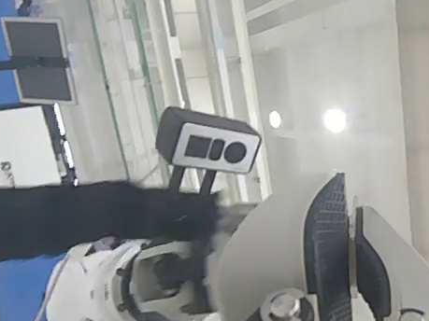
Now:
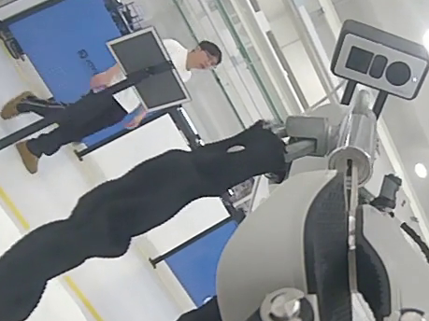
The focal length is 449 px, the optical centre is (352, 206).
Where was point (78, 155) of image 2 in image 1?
out of view
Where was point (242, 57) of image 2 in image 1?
[142, 73]
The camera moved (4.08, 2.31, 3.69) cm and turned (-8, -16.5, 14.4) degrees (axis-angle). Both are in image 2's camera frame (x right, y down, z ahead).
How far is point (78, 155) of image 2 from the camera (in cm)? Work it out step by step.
Same point in image 1: out of view, so can't triangulate
Estimated depth ≈ 411.7 cm
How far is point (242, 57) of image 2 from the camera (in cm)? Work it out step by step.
Same point in image 1: (142, 73)
Lens distortion: small
With the camera's turn undone = (142, 73) rotated by (8, 16.5, -14.4) degrees = (246, 57)
Shift in x = 246 − 242 = 4 px, too small to triangulate
Estimated depth ≈ 558.2 cm
